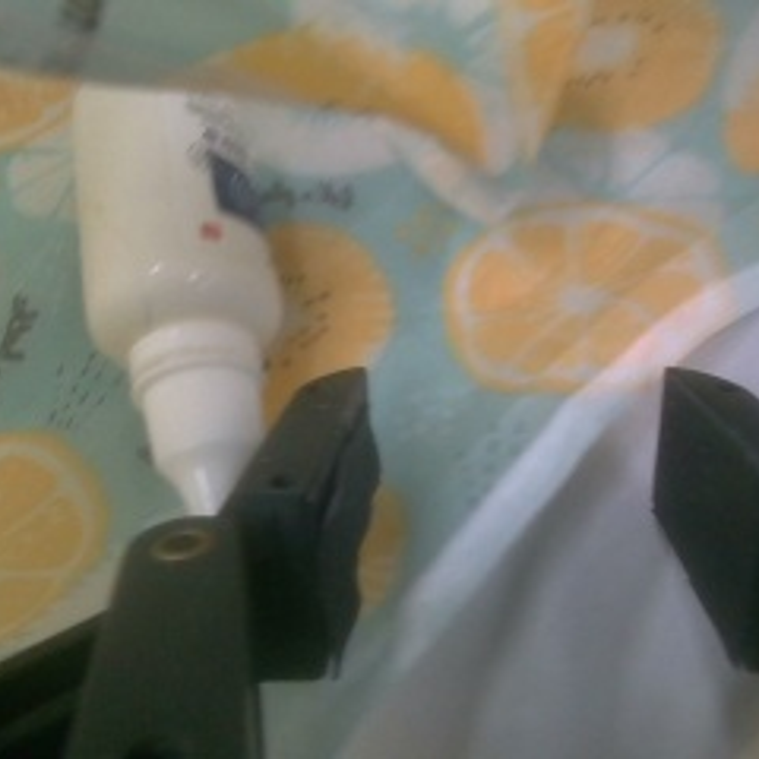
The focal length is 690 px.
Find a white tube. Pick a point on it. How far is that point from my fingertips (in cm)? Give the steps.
Where the fingertips would meet: pixel (511, 419), depth ≈ 11.2 cm
White tube: pixel (166, 276), depth ≈ 10.6 cm
Forward = object depth − fingertip depth = 10.6 − 11.2 = -0.6 cm
Right of the fingertips ≈ -5.4 cm
Down from the fingertips ≈ -2.2 cm
Distance = √(forward² + right² + down²) = √((-0.6)² + (-5.4)² + (-2.2)²) = 5.9 cm
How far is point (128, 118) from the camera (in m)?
0.118
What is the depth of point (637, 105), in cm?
14.3
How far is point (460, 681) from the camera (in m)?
0.101
